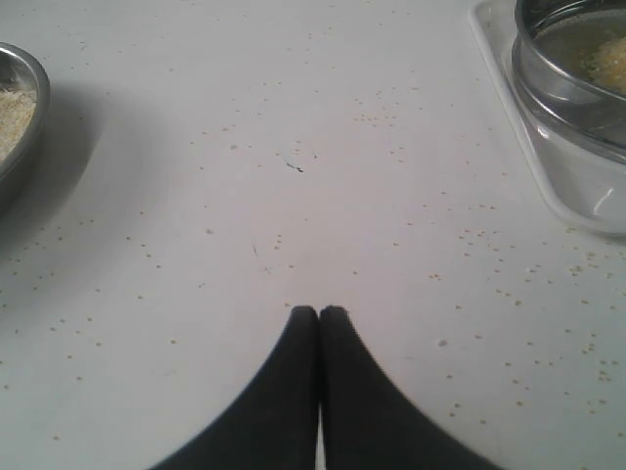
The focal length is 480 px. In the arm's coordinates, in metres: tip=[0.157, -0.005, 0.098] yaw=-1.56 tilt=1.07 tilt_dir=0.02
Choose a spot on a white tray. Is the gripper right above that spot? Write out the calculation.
White tray: at (581, 185)
Spot straight below the gripper: (321, 464)
Error right in the image ≈ 0.161 m
Error up in the image ≈ 0.153 m
Image right, in the arm's axes = (cos(yaw), sin(yaw)) = (cos(-1.56), sin(-1.56)) = (0.011, -1.000)
Image up, in the arm's axes = (-sin(yaw), cos(yaw)) = (1.000, 0.011)
Move = error right * image right + error up * image up = 0.161 * (0.011, -1.000) + 0.153 * (1.000, 0.011) = (0.155, -0.159) m
Goal = tip + move = (0.157, -0.005) + (0.155, -0.159) = (0.312, -0.164) m
Distance to move = sqrt(0.155^2 + (-0.159)^2) = 0.222 m
Lined up (within 0.02 m)? 0.222 >= 0.02, so no
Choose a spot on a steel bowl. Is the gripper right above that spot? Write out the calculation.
Steel bowl: at (22, 73)
Spot straight below the gripper: (321, 464)
Error right in the image ≈ -0.220 m
Error up in the image ≈ 0.263 m
Image right, in the arm's axes = (cos(yaw), sin(yaw)) = (cos(-1.56), sin(-1.56)) = (0.011, -1.000)
Image up, in the arm's axes = (-sin(yaw), cos(yaw)) = (1.000, 0.011)
Move = error right * image right + error up * image up = -0.220 * (0.011, -1.000) + 0.263 * (1.000, 0.011) = (0.261, 0.223) m
Goal = tip + move = (0.157, -0.005) + (0.261, 0.223) = (0.418, 0.218) m
Distance to move = sqrt(0.261^2 + 0.223^2) = 0.343 m
Lined up (within 0.02 m)? 0.343 >= 0.02, so no
